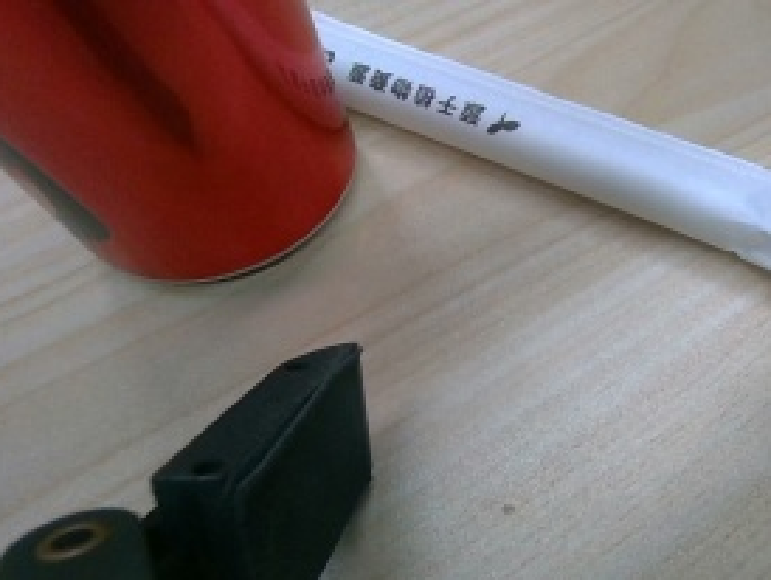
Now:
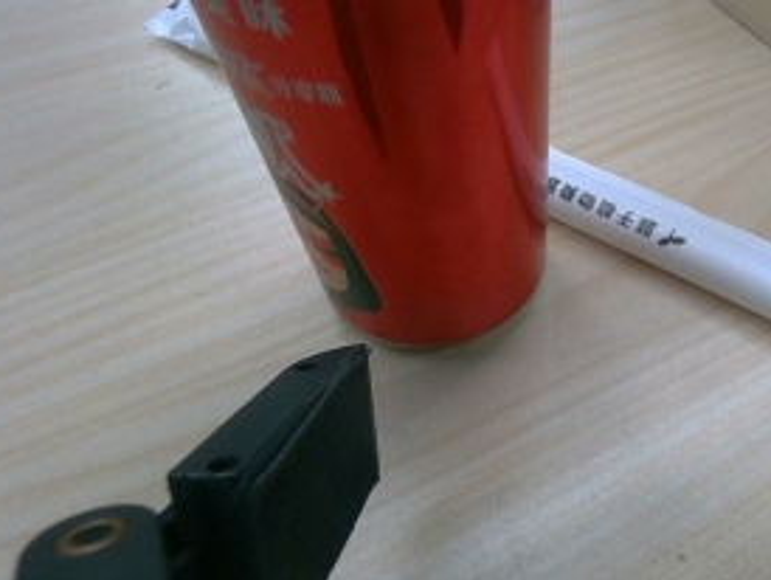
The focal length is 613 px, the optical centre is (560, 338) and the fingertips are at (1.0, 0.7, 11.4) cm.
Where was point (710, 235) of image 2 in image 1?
[552, 116]
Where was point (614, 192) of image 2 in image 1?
[436, 76]
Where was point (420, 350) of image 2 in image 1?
[195, 286]
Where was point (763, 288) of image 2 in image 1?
[617, 175]
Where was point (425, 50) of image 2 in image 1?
out of view
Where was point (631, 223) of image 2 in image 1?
[455, 110]
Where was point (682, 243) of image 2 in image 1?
[515, 128]
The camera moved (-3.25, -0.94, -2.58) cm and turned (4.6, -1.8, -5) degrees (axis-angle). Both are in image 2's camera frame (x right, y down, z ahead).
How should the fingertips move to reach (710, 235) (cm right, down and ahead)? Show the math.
Match in image 1: (552, 116)
Lens distortion: small
Without the rotation = (552, 116) rotated by (-4.6, 1.8, 5) degrees = (588, 171)
Disparity in x = 588 - 710 = -122 px
Pixels from centre = 588 - 560 = 28 px
Depth = (focal length * move right - pixels from centre * move ahead) / disparity = (613 * (-3.25) - 28 * (-2.58)) / (-122) = (-1992.25 - (-72.24)) / (-122) = -1920.01 / (-122) = 15.7 cm
Right of the camera = (x - centre x) * depth / focal length = (710 - 560) * 15.7 / 613 = 3.8 cm
Down from the camera = (y - centre y) * depth / focal length = (235 - 338) * 15.7 / 613 = -2.6 cm
From the fingertips = (right, down, depth) - fingertips = (3.8, -2.6, 15.7) - (1.0, 0.7, 11.4) = (2.8, -3.3, 4.3) cm
Between the fingers? no
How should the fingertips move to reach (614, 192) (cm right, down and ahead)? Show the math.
Match in image 1: (436, 76)
Lens distortion: small
Without the rotation = (436, 76) rotated by (-4.6, 1.8, 5) degrees = (480, 125)
Disparity in x = 480 - 614 = -134 px
Pixels from centre = 480 - 560 = -80 px
Depth = (focal length * move right - pixels from centre * move ahead) / disparity = (613 * (-3.25) - (-80) * (-2.58)) / (-134) = (-1992.25 - 206.4) / (-134) = -2198.65 / (-134) = 16.4 cm
Right of the camera = (x - centre x) * depth / focal length = (614 - 560) * 16.4 / 613 = 1.4 cm
Down from the camera = (y - centre y) * depth / focal length = (192 - 338) * 16.4 / 613 = -3.9 cm
From the fingertips = (right, down, depth) - fingertips = (1.4, -3.9, 16.4) - (1.0, 0.7, 11.4) = (0.4, -4.6, 5.0) cm
Between the fingers? no
